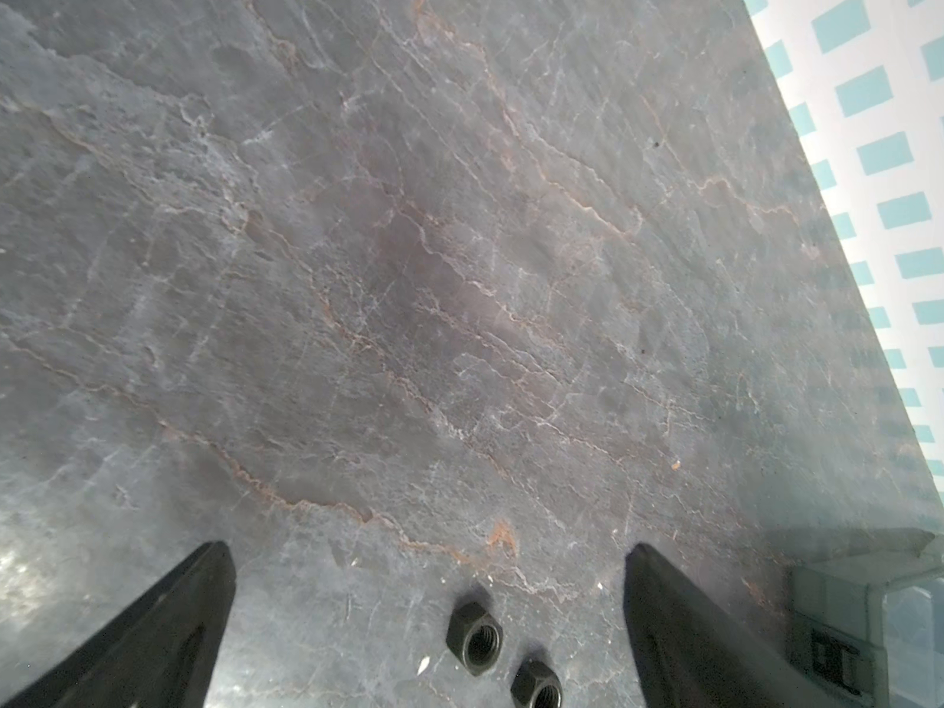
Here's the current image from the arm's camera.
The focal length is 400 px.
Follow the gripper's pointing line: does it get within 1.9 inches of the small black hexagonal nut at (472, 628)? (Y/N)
N
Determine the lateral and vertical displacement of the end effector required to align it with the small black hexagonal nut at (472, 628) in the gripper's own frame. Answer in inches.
right: 0.8 inches, then down: 3.3 inches
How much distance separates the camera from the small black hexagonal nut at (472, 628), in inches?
6.4 inches
